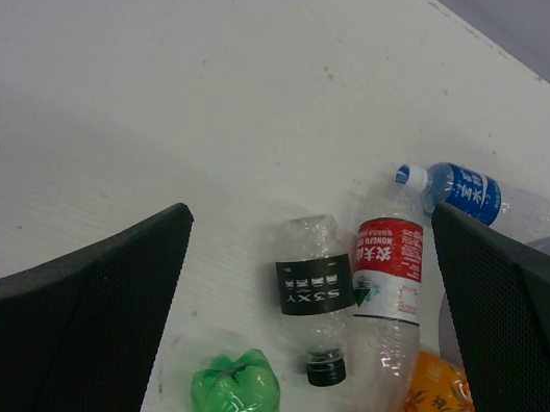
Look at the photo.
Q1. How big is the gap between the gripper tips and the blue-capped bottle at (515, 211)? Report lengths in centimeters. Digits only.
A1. 37.8

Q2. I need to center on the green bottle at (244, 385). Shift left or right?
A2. left

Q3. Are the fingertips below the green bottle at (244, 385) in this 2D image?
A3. no

